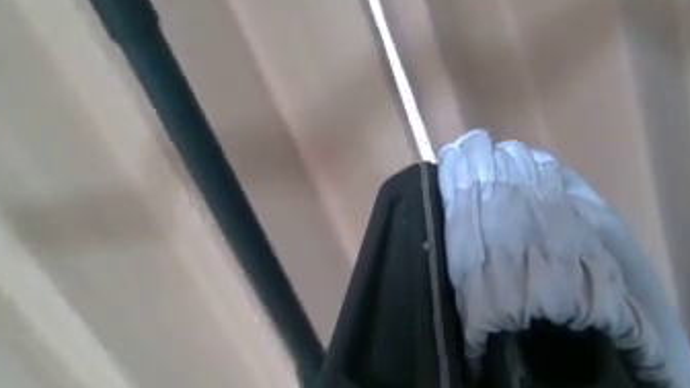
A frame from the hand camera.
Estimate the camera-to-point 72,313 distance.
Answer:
Somewhere near 0.709 meters.
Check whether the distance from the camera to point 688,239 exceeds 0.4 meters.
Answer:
yes
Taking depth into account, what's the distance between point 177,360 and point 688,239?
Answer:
Close to 0.581 meters.
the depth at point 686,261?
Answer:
0.710 meters, roughly.
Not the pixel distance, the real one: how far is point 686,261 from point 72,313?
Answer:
roughly 0.658 meters
